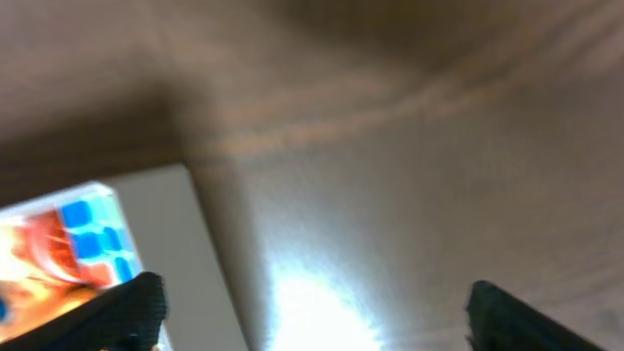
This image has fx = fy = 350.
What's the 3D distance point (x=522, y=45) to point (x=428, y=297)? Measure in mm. about 197 mm
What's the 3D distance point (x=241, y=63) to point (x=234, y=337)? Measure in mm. about 202 mm
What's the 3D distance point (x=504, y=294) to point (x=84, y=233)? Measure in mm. about 218 mm
